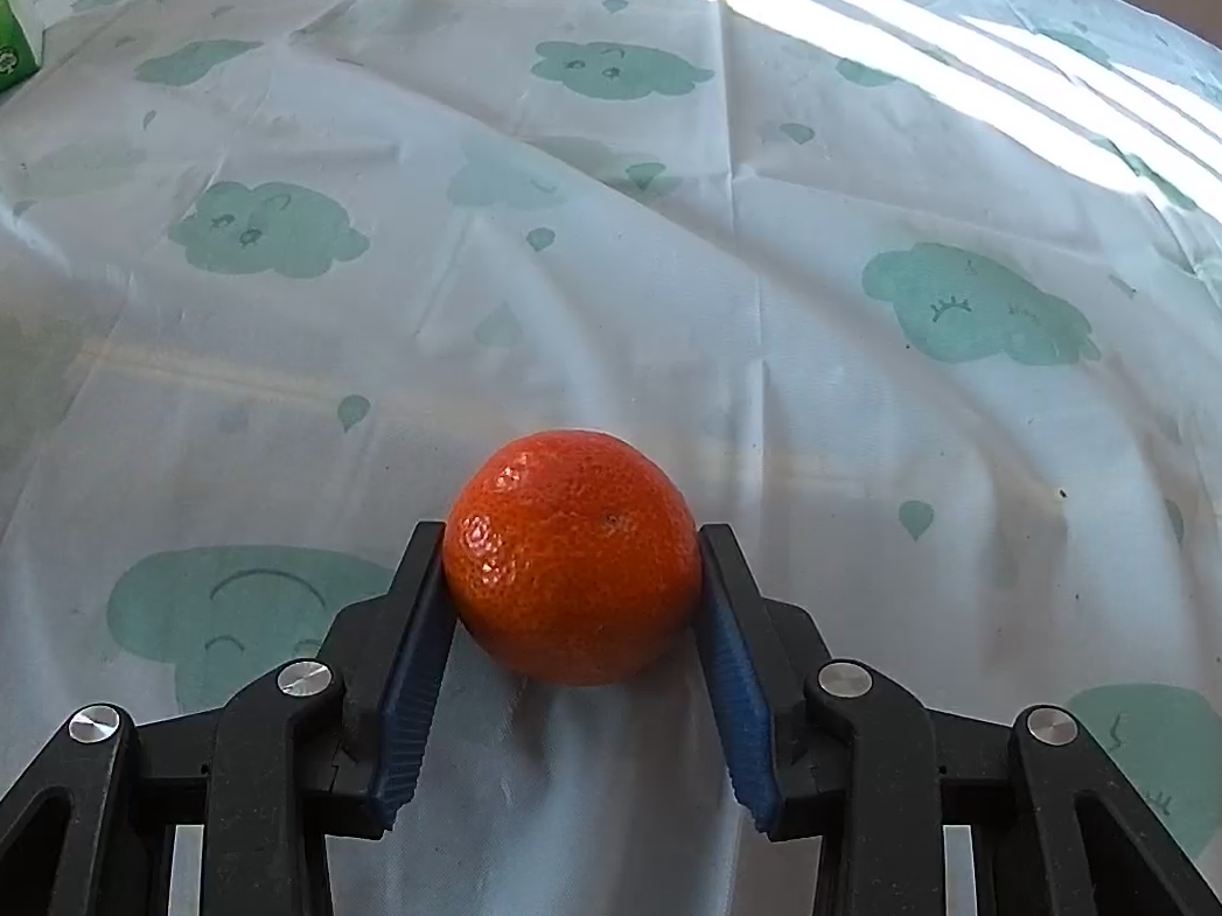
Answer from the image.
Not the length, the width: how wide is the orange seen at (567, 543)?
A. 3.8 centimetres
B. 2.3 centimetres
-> A
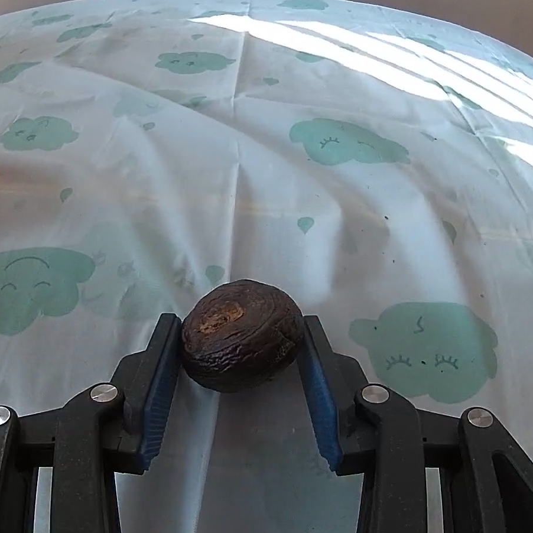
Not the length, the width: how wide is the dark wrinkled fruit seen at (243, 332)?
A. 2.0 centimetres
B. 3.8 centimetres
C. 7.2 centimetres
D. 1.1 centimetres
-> B
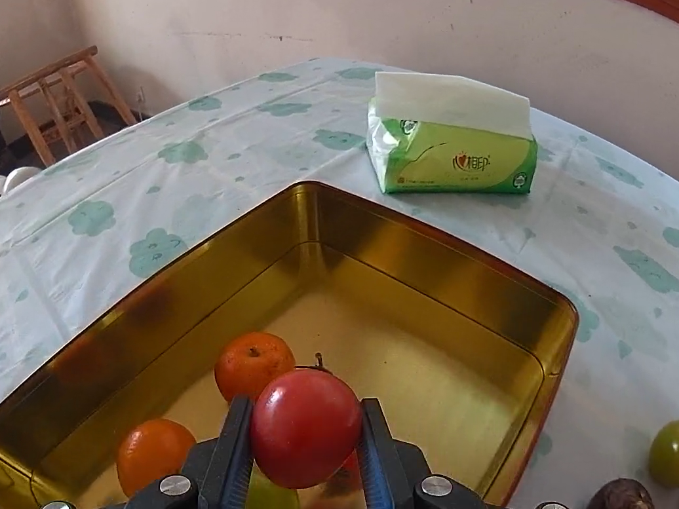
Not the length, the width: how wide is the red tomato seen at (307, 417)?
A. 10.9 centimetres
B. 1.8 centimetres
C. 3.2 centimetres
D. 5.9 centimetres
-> C
